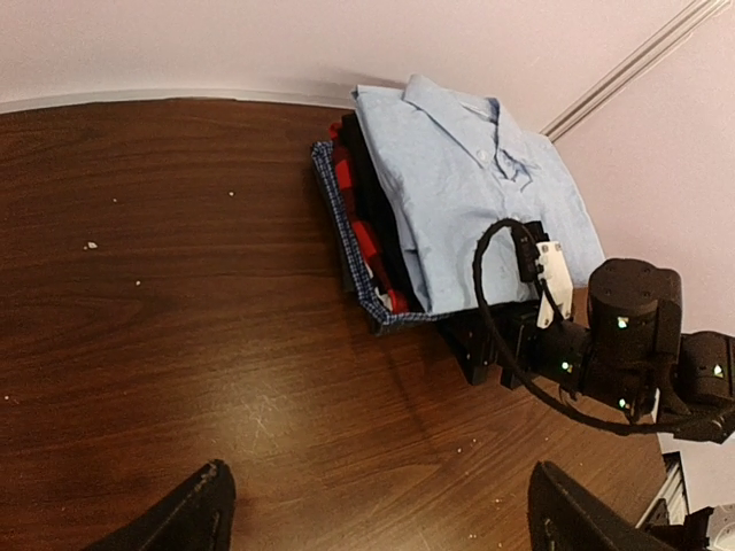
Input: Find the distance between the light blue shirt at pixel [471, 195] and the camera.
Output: Depth: 31.5 cm.
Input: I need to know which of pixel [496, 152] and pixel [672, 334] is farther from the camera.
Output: My answer is pixel [496, 152].
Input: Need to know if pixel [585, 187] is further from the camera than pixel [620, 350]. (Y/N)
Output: Y.
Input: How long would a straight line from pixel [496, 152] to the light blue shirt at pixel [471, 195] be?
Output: It comes to 7.3 cm.
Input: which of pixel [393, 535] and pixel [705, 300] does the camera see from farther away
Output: That's pixel [705, 300].
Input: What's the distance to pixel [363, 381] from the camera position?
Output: Roughly 33.2 cm from the viewpoint.
